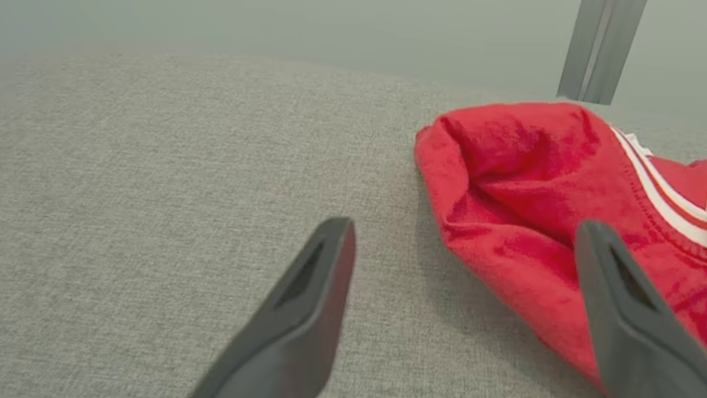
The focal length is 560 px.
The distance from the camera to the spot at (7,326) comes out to 9 inches.
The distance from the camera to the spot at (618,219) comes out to 8 inches.
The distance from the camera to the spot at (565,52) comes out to 27 inches.
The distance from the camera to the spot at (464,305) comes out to 9 inches.
